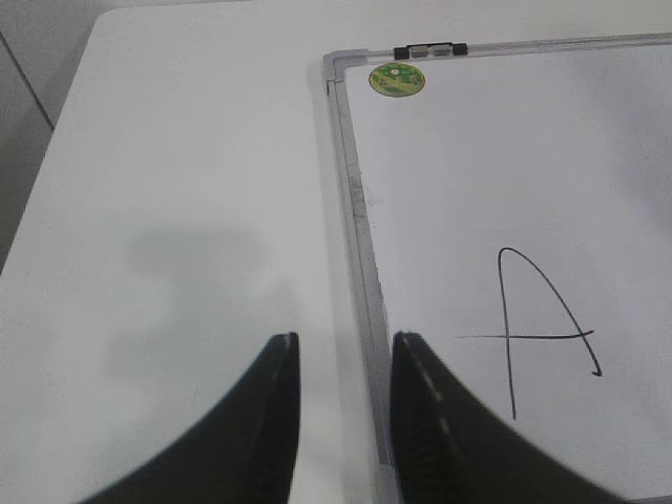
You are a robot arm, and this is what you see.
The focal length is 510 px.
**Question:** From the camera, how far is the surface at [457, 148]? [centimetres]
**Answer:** The camera is 45.5 cm from the surface at [457, 148].

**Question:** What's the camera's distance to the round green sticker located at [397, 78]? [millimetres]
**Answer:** 522 mm, roughly.

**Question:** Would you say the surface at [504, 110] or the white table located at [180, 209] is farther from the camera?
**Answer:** Farther: the surface at [504, 110]

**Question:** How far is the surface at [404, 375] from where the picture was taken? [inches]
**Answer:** Roughly 3.9 in.

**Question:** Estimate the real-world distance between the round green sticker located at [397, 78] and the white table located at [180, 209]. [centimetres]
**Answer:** Roughly 25.5 cm.

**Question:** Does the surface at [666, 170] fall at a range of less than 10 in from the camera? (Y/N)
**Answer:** N

